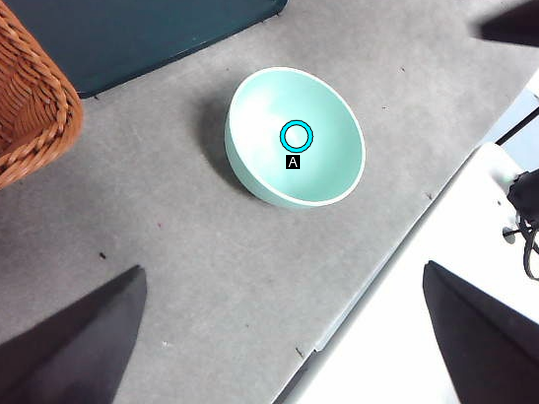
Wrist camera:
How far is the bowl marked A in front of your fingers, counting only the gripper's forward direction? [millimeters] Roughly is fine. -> 297
